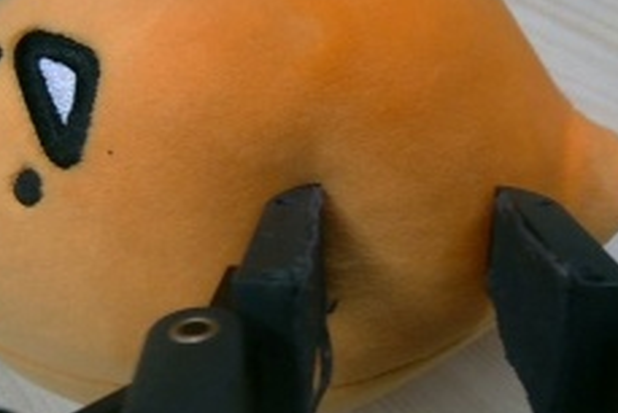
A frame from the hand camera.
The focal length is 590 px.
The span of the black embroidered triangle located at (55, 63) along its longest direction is 1.9 centimetres.
